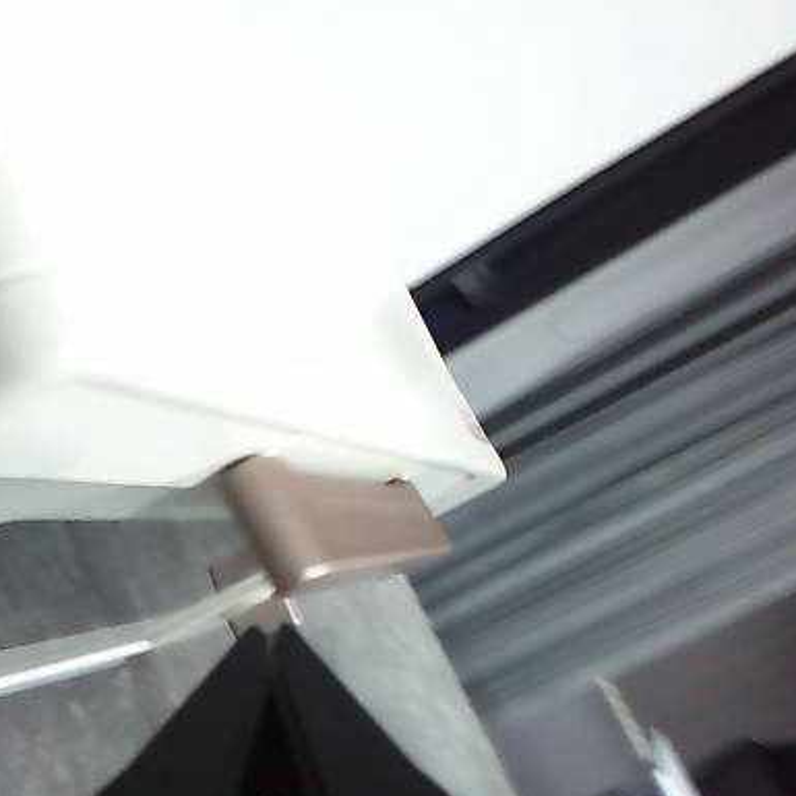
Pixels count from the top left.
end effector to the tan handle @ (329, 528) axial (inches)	3.0
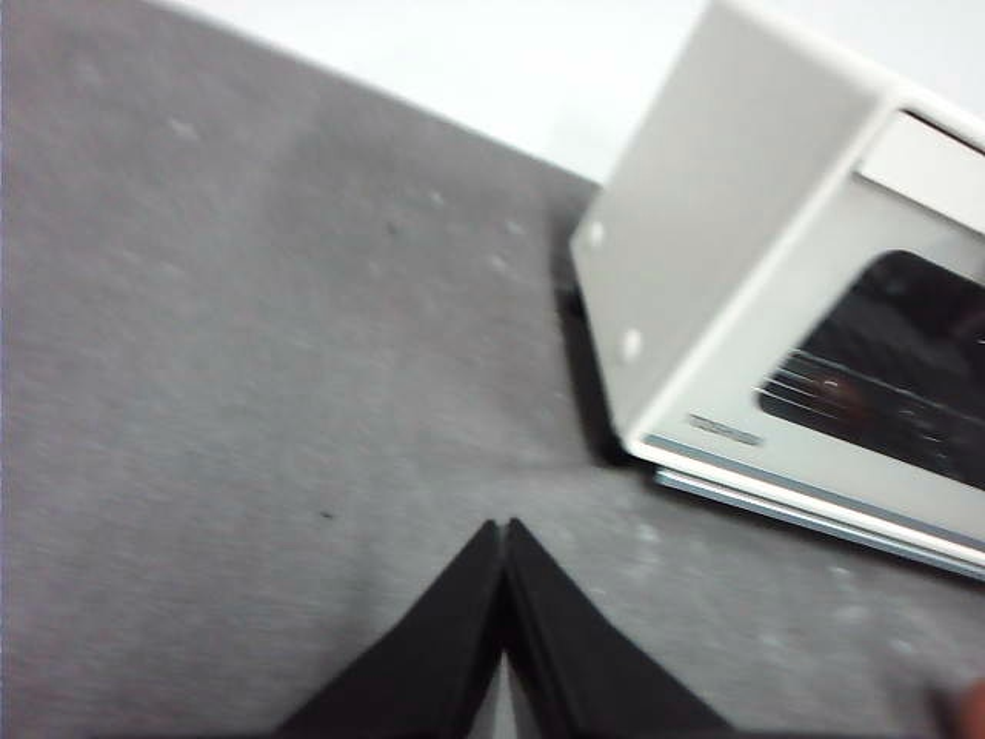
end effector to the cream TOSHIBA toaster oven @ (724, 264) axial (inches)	7.1
